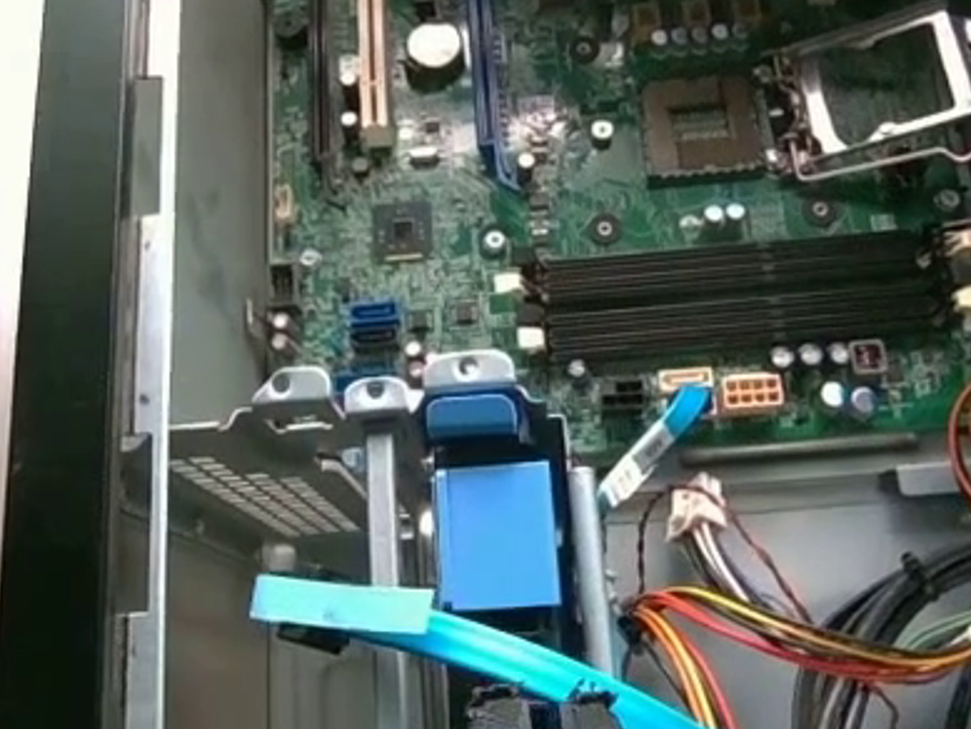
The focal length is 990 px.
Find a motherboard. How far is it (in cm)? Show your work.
Position in the image: (595, 98)
Edges: (273, 118), (954, 143)
Apparent span = √((954 - 273)² + (143 - 118)²) = 681 px
Actual span ≈ 24.3 cm
Distance = focal length × actual span / apparent span = 990 × 24.3 / 681 = 35.3 cm
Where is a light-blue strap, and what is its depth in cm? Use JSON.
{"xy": [400, 620], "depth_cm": 16.8}
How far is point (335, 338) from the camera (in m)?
0.344
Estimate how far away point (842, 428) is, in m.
0.322
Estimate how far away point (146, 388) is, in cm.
18.3
